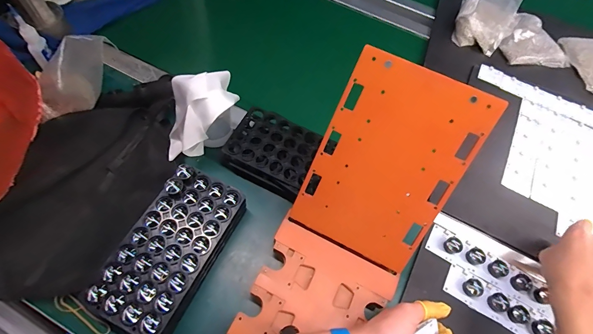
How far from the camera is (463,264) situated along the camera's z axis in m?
0.44

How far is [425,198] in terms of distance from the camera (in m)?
0.36

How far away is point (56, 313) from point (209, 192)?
227 millimetres

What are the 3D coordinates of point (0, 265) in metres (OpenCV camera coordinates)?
(-0.365, 0.121, 0.372)

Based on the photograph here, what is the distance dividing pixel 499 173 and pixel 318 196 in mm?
345

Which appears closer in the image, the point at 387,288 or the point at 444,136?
the point at 444,136

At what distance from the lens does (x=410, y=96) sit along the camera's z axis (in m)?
0.34

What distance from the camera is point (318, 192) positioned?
39.1 cm

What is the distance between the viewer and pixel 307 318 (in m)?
0.36

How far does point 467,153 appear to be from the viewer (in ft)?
1.10

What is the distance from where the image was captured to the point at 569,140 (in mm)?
570

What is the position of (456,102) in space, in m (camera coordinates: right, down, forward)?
(0.171, -0.069, 0.326)

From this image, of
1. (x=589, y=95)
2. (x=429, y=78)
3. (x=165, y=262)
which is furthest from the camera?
(x=589, y=95)

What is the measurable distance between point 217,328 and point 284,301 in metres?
0.10

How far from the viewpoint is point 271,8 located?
87.8 centimetres

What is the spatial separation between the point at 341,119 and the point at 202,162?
0.24 metres

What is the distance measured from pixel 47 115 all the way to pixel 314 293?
0.48 metres

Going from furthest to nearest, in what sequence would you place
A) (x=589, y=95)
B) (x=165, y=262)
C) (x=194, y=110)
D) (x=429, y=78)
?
(x=589, y=95)
(x=194, y=110)
(x=165, y=262)
(x=429, y=78)

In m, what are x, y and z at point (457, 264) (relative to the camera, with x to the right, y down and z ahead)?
(0.233, 0.140, 0.441)

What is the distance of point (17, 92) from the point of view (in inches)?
17.50

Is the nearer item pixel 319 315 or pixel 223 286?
pixel 319 315

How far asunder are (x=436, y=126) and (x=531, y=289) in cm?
29.5

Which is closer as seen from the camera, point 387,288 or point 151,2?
point 387,288
